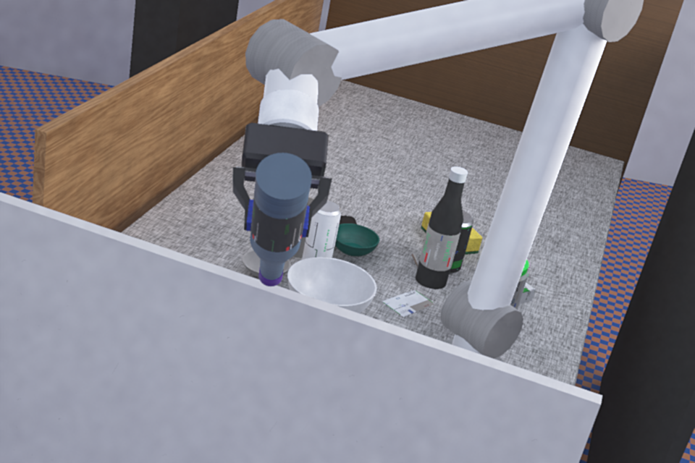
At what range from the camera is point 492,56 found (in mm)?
2606

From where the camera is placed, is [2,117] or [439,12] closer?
[439,12]

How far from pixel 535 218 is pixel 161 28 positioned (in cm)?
158.6

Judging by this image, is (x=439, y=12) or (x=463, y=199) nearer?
(x=439, y=12)

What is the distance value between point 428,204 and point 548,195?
2.332 feet

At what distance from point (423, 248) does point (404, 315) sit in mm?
148

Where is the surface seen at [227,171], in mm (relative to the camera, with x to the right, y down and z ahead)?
(-254, -127, 2135)

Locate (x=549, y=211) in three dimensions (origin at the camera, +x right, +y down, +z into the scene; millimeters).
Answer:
(452, -45, 2253)

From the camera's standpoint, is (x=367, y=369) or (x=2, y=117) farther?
(x=2, y=117)

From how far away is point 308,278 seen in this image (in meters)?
1.761

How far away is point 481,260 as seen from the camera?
5.021 ft

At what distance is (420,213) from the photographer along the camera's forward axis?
2126mm

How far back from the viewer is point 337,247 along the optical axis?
1.900m

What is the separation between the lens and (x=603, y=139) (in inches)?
102.51

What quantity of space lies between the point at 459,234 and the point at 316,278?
27.4 centimetres

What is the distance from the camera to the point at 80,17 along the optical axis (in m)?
4.022

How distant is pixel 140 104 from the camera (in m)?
1.832
